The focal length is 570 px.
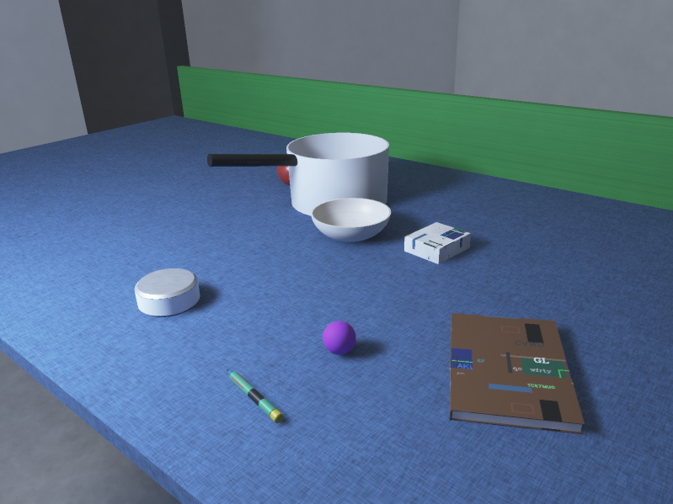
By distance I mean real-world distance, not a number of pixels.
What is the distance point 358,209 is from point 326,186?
0.07 meters

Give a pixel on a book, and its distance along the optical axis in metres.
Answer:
[511,374], 0.615 metres

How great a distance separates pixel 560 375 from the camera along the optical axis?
61.2cm

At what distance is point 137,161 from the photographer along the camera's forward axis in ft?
4.76

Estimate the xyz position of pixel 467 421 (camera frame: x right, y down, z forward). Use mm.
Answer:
(132, 170, 570)

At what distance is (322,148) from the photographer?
120.0cm

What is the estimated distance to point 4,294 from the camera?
83.6 cm

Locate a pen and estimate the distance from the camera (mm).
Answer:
(256, 396), 599 mm

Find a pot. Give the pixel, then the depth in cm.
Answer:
(325, 173), 103.0 cm

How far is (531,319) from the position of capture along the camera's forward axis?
2.340 feet

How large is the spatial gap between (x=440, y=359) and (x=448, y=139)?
0.81m

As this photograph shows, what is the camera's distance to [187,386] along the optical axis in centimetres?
63.3

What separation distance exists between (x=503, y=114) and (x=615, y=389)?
0.79 m

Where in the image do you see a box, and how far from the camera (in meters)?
[437,242], 0.893 meters

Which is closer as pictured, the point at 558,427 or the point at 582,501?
the point at 582,501

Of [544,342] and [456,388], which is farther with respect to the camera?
[544,342]

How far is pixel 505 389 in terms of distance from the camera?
23.35 inches

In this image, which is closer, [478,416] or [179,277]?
[478,416]

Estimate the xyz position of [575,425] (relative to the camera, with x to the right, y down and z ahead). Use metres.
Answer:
(0.232, 0.169, 0.550)

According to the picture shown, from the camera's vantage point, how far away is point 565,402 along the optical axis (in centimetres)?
57.3

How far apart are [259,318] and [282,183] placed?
22.19 inches
